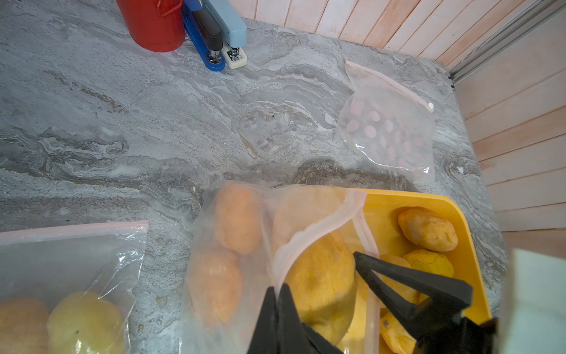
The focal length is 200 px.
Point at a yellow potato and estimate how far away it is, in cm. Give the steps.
Pixel: (427, 230)
Edge pixels: (421, 246), (434, 214)
Span in the image = √((434 − 421)² + (246 − 214)²) = 35 px
Real span ≈ 5.6 cm
Distance = focal length × real span ÷ span in the image = 200 × 5.6 ÷ 35 = 32.0 cm
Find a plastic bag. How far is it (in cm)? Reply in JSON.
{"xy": [69, 269], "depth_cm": 24.1}
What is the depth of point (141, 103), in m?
0.31
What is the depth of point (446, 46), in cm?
52.7
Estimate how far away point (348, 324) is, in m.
0.15
